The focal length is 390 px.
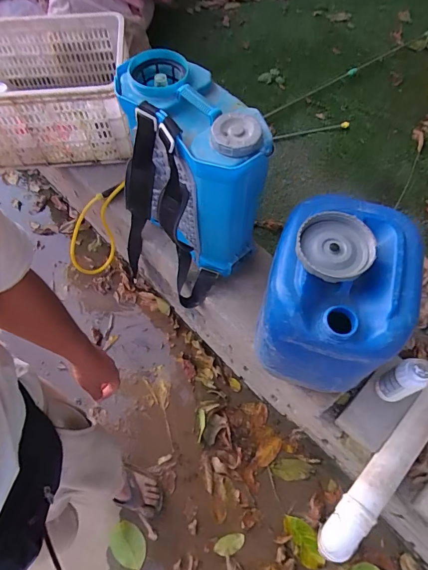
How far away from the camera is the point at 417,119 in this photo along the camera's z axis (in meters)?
1.558

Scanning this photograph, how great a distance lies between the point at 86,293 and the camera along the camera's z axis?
5.406 feet

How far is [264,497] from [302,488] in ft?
0.424

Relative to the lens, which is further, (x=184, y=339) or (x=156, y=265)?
(x=184, y=339)

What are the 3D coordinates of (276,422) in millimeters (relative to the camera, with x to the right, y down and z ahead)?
(221, 490, 1392)

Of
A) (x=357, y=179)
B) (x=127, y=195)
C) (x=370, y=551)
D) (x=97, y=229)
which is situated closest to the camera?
(x=127, y=195)

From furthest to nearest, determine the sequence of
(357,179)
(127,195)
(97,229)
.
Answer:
(97,229) → (357,179) → (127,195)

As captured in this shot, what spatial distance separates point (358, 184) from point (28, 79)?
1267 mm

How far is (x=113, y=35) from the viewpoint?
1287 mm

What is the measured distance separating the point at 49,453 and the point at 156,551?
0.866m

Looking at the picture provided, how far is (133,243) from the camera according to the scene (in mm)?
1253

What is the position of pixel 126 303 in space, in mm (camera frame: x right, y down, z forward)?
(-363, 78, 1619)

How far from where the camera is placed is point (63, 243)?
181.0cm

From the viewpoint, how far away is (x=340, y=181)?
4.612 ft

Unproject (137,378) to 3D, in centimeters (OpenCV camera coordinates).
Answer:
(-28.2, 34.6, 143.8)

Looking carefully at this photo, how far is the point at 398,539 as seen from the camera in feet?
3.976

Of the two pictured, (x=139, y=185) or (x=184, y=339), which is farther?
(x=184, y=339)

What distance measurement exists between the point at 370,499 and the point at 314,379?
29.6cm

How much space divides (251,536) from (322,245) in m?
0.989

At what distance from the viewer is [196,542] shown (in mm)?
1206

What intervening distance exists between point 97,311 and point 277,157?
93.9cm

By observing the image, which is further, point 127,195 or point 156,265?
point 156,265

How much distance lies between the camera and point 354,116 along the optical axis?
1526 millimetres
